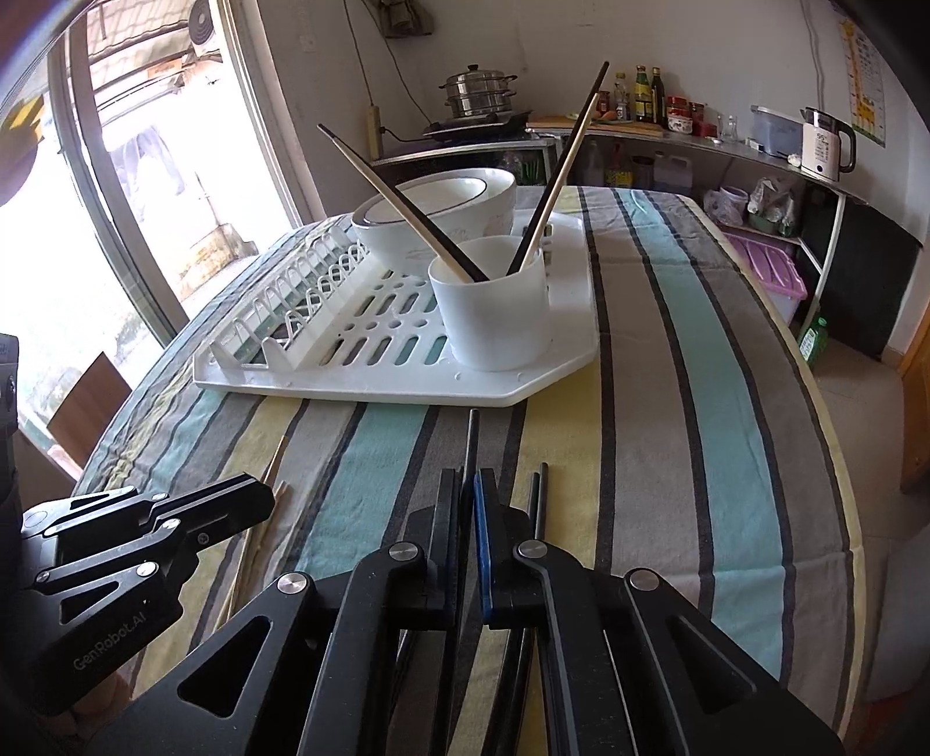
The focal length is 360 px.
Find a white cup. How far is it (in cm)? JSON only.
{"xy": [495, 321], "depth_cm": 18.9}
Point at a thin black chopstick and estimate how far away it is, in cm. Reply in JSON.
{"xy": [537, 218], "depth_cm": 18.8}
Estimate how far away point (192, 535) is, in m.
0.091
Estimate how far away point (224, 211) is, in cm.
255.7
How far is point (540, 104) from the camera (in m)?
1.114
